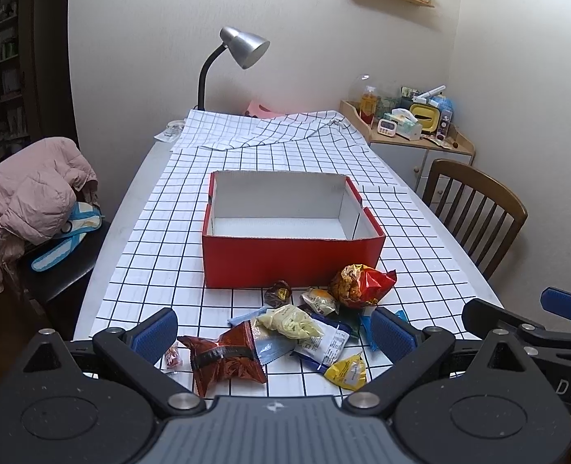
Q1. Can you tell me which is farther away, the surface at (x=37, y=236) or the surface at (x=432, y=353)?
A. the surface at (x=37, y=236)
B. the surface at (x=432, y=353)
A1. A

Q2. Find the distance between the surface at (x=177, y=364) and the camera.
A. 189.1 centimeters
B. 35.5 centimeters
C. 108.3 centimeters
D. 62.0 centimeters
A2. B

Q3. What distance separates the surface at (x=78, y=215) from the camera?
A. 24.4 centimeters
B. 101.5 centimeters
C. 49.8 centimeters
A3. B

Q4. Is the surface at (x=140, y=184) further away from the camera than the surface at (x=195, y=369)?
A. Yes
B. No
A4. A

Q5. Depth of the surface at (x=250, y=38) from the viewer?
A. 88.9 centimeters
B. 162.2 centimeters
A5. A

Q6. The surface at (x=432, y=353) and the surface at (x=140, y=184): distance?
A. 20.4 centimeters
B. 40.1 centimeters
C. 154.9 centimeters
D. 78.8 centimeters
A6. D

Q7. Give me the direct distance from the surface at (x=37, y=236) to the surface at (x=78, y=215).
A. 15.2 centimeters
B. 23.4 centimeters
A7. B

